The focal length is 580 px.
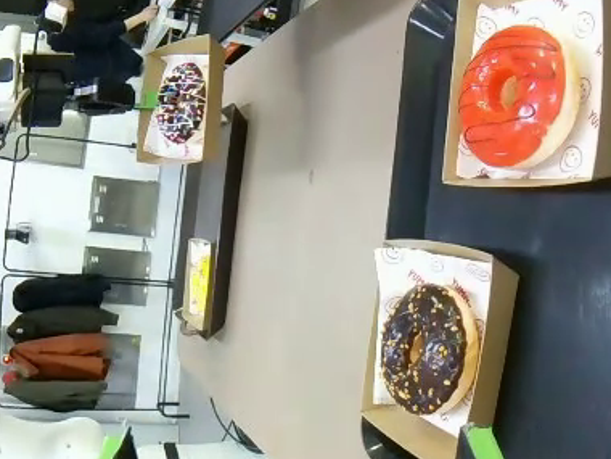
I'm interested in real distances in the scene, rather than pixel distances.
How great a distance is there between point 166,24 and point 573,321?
3.297 m

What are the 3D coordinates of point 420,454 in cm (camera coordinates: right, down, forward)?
(8.3, 15.9, 38.9)

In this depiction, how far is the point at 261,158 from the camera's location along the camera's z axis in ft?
2.786

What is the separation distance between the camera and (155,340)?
4397mm

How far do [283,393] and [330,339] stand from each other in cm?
13.5

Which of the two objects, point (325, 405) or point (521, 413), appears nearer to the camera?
point (521, 413)

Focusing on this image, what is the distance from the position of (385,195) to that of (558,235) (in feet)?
0.709

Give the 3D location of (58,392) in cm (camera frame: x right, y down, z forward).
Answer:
(-181.1, 116.8, 389.5)

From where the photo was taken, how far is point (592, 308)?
308 millimetres

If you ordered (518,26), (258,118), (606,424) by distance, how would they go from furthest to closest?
(258,118) → (518,26) → (606,424)

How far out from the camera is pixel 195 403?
161.43 inches

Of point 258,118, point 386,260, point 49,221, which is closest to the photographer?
point 386,260

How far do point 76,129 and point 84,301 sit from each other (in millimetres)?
1314

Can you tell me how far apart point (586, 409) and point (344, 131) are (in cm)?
39.9

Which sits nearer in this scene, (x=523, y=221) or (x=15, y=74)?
(x=523, y=221)

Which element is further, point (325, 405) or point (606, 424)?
point (325, 405)

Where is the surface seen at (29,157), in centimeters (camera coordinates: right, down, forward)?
(-206.2, -57.7, 404.0)

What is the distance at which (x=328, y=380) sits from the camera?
1.940 ft

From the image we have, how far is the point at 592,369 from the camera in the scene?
30.0 cm

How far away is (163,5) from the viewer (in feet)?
10.129

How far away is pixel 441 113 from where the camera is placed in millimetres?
462

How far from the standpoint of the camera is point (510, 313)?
355mm

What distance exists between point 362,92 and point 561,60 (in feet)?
0.989
